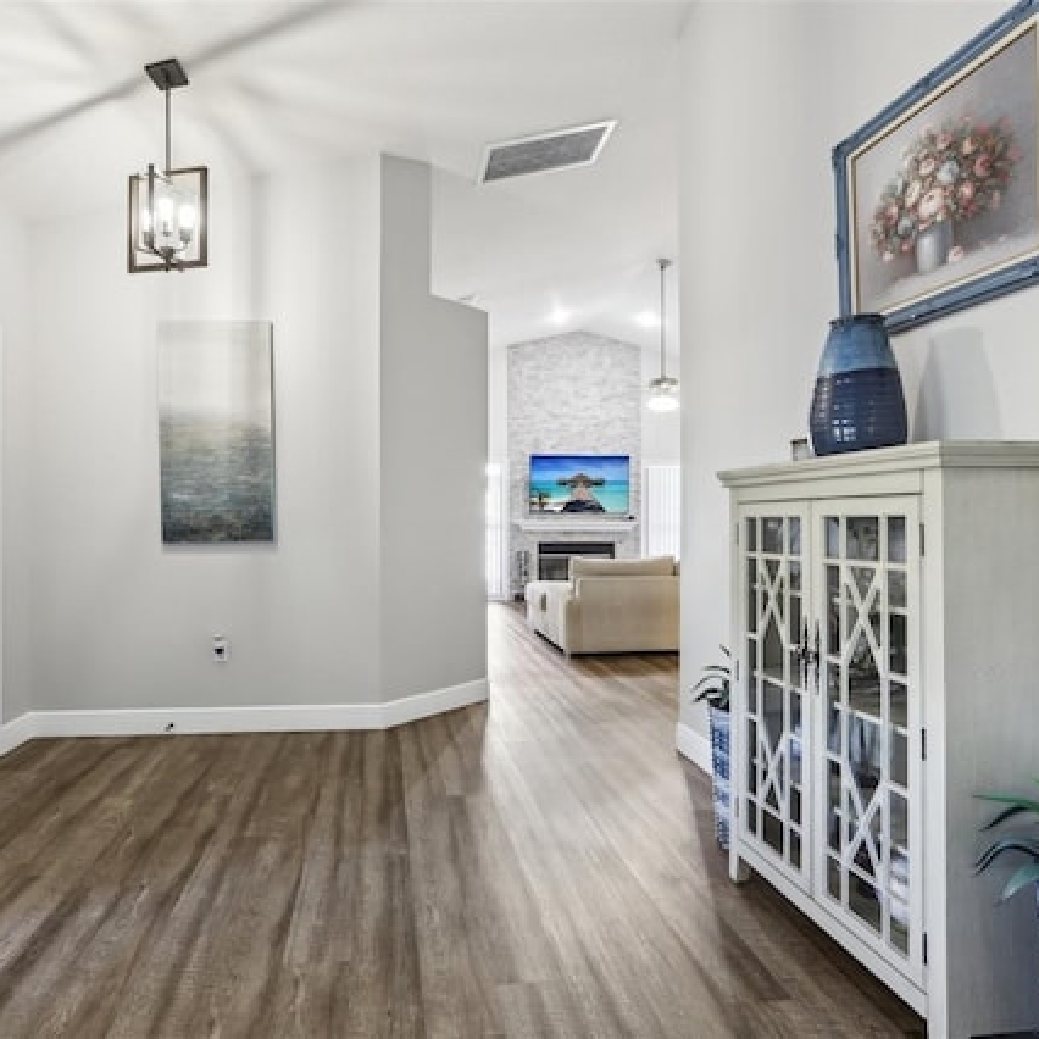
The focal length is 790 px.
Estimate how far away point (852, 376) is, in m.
1.979
